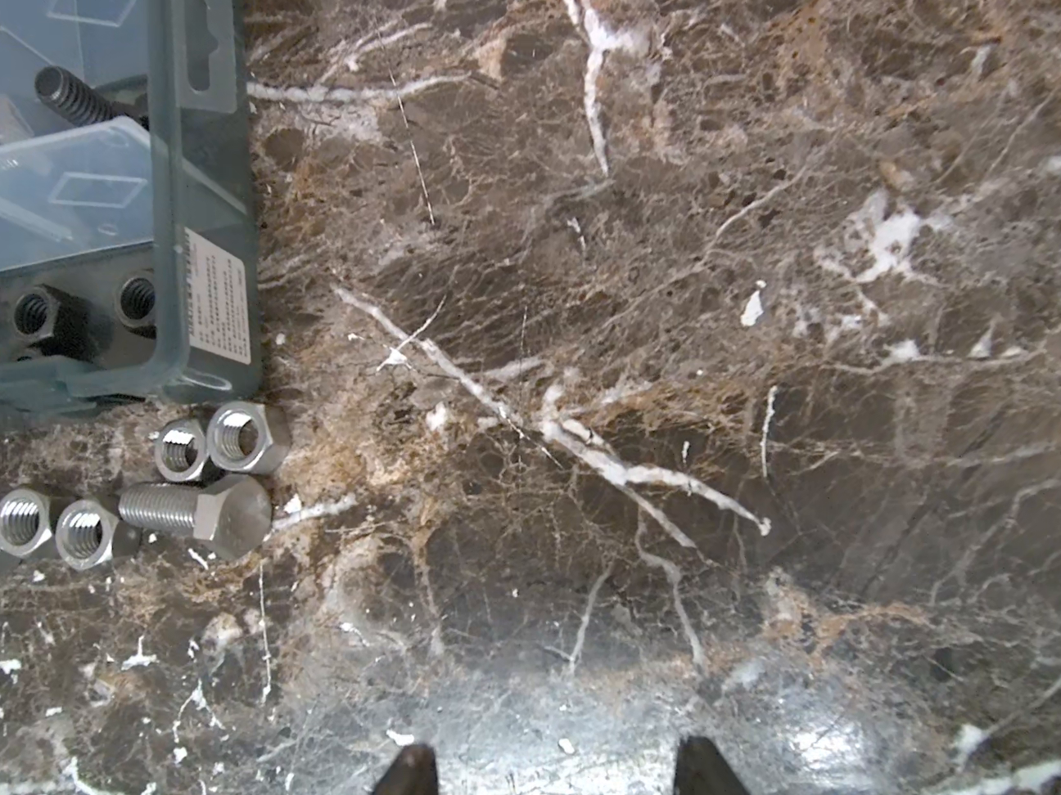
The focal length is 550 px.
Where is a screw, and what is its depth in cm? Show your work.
Location: (223, 514)
Opposite edges: (138, 527), (271, 513)
Size in pixels = sqrt((271 - 138)**2 + (527 - 513)**2) = 134 px
Real size ~ 4.8 cm
Distance from the camera = focal length * real size / size in pixels = 550 * 4.8 / 134 = 19.7 cm
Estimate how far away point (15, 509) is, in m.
0.207
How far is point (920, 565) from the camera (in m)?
0.171
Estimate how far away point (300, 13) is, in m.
0.215
